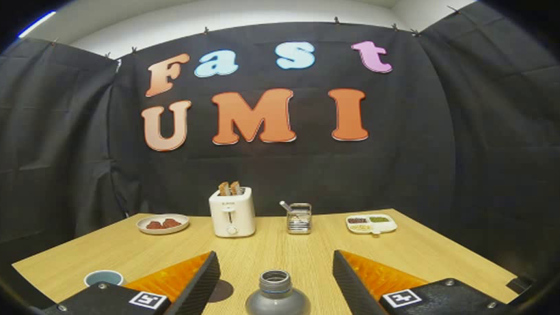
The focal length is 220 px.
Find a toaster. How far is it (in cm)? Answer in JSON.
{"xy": [232, 208], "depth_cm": 71.5}
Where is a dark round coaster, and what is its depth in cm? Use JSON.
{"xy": [223, 290], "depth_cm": 41.5}
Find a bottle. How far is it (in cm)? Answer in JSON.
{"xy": [277, 304], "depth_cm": 17.0}
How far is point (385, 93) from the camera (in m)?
0.881
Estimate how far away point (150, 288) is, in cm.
8.5
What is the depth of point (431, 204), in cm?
89.0
